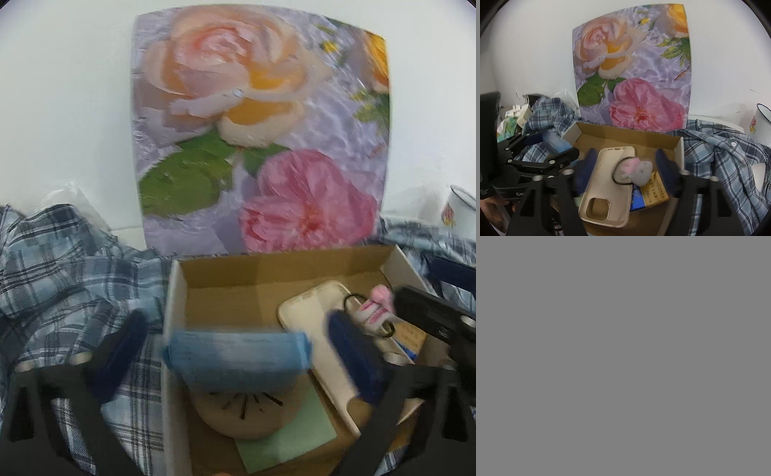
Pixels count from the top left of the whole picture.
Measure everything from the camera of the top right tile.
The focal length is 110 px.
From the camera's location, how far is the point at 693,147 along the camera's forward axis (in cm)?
17.8

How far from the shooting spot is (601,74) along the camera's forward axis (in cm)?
24.4

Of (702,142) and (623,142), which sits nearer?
(702,142)

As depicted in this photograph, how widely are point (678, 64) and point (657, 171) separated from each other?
191 millimetres

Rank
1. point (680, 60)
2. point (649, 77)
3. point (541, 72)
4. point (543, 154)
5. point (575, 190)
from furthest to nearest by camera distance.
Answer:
1. point (541, 72)
2. point (543, 154)
3. point (649, 77)
4. point (680, 60)
5. point (575, 190)

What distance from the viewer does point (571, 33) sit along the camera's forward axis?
0.231 metres

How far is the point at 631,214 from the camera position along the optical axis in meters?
0.122

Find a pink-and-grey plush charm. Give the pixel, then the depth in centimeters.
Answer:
[637,170], 14.5 centimeters

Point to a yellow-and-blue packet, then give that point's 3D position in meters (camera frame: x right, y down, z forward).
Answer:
(654,190), at (0.043, 0.098, 0.132)

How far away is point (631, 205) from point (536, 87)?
2.138 feet

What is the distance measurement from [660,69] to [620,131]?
145 mm

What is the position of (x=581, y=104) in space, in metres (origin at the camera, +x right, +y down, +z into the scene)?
(-0.128, -0.050, 0.313)

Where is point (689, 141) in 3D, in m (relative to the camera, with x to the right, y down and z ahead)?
(0.128, 0.039, 0.193)

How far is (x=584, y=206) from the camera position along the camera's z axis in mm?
125

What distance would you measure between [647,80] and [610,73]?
0.084m

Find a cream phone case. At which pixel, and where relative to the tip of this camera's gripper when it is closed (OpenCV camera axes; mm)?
(607, 183), offset (-28, 61, 26)

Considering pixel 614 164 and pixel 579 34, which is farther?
pixel 579 34

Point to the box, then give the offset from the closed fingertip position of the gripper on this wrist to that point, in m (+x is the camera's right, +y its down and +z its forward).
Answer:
[625, 134], offset (0.002, -0.012, 0.088)

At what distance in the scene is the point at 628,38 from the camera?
0.180 meters

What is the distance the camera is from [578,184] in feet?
0.218

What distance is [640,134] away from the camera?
20.4cm
